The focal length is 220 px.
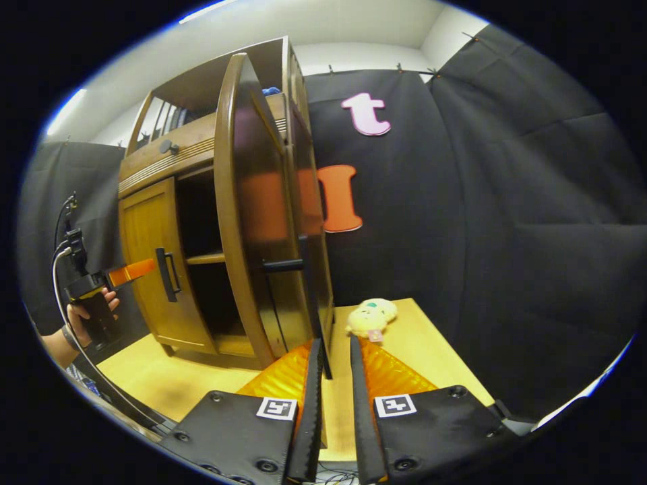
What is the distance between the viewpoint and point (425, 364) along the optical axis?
43.5 centimetres

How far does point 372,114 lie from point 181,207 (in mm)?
915

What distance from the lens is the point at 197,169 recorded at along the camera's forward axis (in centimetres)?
40.8

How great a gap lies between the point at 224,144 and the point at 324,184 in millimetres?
843

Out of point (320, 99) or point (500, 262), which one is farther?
point (320, 99)

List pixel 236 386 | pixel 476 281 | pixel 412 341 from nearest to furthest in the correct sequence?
pixel 236 386 < pixel 412 341 < pixel 476 281

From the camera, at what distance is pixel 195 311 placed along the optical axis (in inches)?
17.95

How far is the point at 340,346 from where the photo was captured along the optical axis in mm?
638

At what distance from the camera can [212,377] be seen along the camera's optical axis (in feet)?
1.54

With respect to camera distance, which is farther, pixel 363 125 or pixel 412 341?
pixel 363 125

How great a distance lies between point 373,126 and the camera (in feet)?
2.79

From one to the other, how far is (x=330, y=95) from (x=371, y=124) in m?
0.28

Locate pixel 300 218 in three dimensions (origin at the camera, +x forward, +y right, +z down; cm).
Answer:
(38.8, -4.1, -4.9)

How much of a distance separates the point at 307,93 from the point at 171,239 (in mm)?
992

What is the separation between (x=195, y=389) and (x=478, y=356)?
4.071ft

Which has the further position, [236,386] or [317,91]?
[317,91]

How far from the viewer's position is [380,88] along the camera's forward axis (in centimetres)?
80.9

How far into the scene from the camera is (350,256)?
95.9cm

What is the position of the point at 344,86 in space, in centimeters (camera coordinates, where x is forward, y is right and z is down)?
(82.4, 9.8, -90.8)

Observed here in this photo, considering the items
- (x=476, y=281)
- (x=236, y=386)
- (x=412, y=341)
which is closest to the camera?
(x=236, y=386)

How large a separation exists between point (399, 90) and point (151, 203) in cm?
119.8

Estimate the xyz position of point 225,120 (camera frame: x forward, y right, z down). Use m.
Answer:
(0.100, -0.059, -0.084)

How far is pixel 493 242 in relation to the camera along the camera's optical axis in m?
0.71
